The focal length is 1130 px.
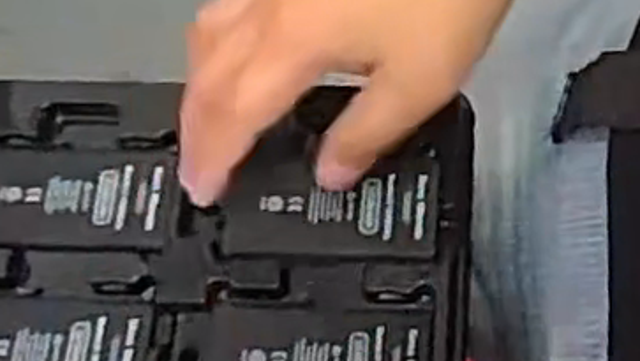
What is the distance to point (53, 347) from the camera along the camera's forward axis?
45.4 cm

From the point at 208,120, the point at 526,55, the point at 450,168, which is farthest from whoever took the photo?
the point at 526,55

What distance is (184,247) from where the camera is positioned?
45.7 centimetres

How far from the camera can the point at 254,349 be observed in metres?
0.440

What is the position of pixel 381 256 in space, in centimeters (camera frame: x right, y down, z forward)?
(2.4, 3.0, 44.7)

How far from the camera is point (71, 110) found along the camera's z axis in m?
0.492

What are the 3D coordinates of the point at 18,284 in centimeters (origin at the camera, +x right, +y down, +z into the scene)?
(-11.8, 4.1, 46.7)

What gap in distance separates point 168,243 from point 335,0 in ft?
0.452

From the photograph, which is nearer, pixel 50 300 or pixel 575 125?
pixel 575 125

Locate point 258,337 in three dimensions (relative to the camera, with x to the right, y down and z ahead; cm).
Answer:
(-2.3, 6.0, 44.2)

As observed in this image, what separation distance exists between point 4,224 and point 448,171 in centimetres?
18.1

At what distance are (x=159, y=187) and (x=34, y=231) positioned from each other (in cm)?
5.3

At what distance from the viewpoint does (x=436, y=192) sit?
0.450 metres

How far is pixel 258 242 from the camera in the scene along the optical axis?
0.456 m

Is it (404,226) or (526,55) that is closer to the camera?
(404,226)

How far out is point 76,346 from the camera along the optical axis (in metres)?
0.452

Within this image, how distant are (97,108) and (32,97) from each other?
0.028m

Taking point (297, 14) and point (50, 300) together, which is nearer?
point (297, 14)

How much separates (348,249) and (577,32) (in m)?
0.126

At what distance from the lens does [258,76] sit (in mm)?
384

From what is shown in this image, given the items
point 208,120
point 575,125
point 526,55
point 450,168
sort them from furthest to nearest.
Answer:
point 526,55 → point 450,168 → point 208,120 → point 575,125

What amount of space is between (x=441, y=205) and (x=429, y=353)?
59mm

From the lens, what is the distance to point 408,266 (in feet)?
1.455
